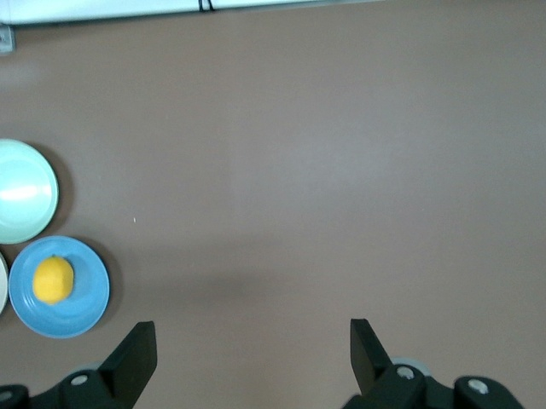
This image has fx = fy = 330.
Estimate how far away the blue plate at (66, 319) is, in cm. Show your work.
Actual size ≈ 20.1 cm
Edge pixels: (58, 236), (58, 337)
Size in the image = 337 − 236 = 101 px
Depth = focal length × actual size / size in the image = 330 × 20.1 / 101 = 65.7 cm
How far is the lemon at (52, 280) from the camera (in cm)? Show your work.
Actual size ≈ 8.7 cm
Edge pixels: (52, 256), (52, 303)
Size in the image = 303 − 256 = 47 px
Depth = focal length × actual size / size in the image = 330 × 8.7 / 47 = 61.1 cm
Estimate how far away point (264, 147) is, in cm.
63.5
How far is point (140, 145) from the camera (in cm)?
64.3
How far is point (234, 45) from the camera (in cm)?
63.0
